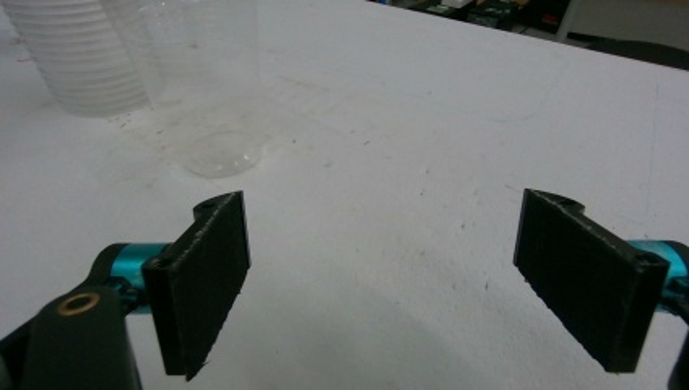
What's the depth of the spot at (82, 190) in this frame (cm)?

17.9 cm

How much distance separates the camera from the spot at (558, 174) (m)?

0.201 m

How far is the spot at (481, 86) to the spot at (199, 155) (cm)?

21.8 cm

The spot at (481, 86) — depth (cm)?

28.1 cm

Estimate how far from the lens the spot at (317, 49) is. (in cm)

32.9 cm

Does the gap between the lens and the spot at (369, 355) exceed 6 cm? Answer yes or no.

Yes

